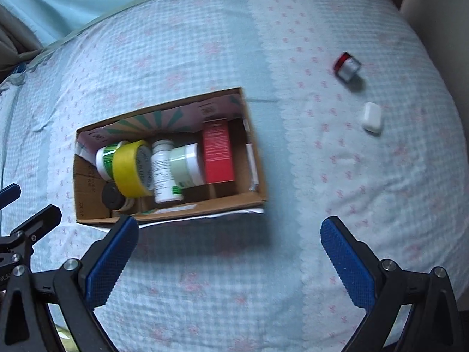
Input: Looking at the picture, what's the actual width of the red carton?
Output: roughly 4.3 centimetres
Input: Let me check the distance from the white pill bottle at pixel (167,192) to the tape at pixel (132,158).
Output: roughly 7.6 centimetres
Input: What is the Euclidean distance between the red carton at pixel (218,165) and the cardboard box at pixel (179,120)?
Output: roughly 9.9 centimetres
